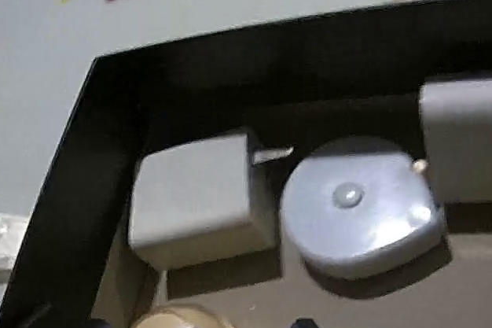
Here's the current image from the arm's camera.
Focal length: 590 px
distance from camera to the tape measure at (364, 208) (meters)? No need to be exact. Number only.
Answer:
0.19
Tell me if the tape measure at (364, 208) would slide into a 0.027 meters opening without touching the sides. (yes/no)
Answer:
no
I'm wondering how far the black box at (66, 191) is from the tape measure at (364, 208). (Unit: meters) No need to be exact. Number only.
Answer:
0.11
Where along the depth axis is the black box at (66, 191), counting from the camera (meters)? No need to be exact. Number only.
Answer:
0.21
